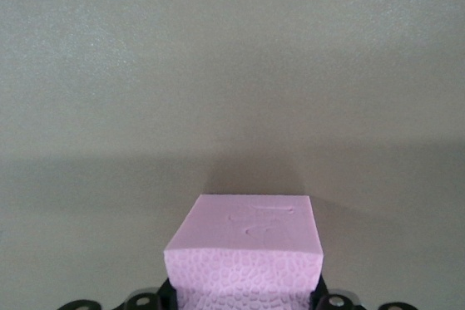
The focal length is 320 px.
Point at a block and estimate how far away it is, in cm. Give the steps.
Pixel: (244, 254)
Opposite edges: (169, 276), (319, 276)
Apparent size = 319 - 169 = 150 px
Actual size ≈ 5.8 cm
Depth = focal length × actual size / apparent size = 320 × 5.8 / 150 = 12.4 cm
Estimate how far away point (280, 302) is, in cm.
12.8
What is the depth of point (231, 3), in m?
0.16
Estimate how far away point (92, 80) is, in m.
0.17
